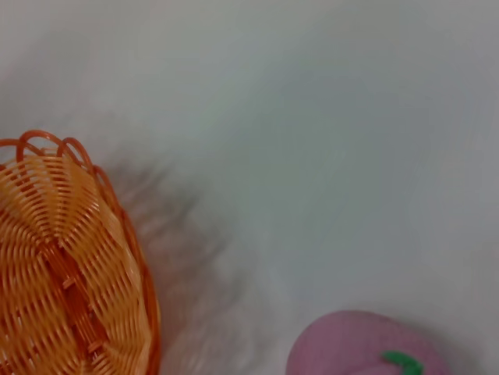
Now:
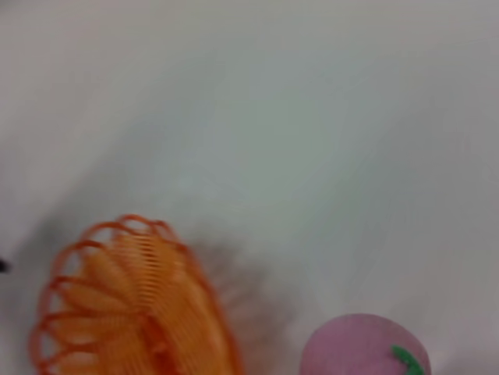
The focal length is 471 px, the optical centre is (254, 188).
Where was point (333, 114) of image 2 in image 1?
[276, 25]
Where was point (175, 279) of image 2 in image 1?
[89, 205]
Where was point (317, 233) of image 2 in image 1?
[253, 158]
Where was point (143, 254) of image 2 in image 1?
[51, 177]
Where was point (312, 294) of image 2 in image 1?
[244, 223]
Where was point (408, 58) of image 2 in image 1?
out of view
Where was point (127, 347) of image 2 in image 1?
[32, 281]
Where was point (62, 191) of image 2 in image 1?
out of view
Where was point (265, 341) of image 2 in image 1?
[190, 273]
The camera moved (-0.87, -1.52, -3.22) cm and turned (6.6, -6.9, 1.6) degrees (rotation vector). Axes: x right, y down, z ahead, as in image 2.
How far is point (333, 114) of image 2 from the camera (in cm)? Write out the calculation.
In image 1: (276, 25)
Lens distortion: small
Without the rotation = (276, 25) rotated by (-6.6, 6.9, -1.6) degrees = (328, 81)
Disparity in y = 81 - 114 = -33 px
Pixels from centre = 81 - 188 = -107 px
Depth = (focal length × move down - pixels from centre × move ahead) / disparity = (471 × (-1.52) - (-107) × (-3.22)) / (-33) = (-715.92 - 344.54) / (-33) = -1060.46 / (-33) = 32.1 cm
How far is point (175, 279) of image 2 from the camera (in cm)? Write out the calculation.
In image 1: (89, 205)
Lens distortion: small
Without the rotation = (89, 205) rotated by (-6.6, 6.9, -1.6) degrees = (150, 262)
Disparity in x = 150 - 175 = -25 px
Pixels from centre = 150 - 254 = -104 px
Depth = (focal length × move right - pixels from centre × move ahead) / disparity = (471 × (-0.87) - (-104) × (-3.22)) / (-25) = (-409.77 - 334.88) / (-25) = -744.65 / (-25) = 29.8 cm
